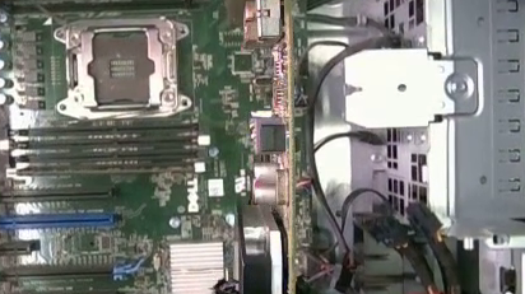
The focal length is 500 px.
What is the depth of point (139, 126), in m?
0.386
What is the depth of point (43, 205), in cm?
38.7
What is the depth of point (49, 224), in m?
0.386
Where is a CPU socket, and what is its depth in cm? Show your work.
Location: (122, 63)
Endpoints: (68, 70), (176, 66)
Span in pixels = √((176 - 68)² + (70 - 66)²) = 108 px
Real span ≈ 8.2 cm
Distance = focal length × real span / span in pixels = 500 × 8.2 / 108 = 38.0 cm
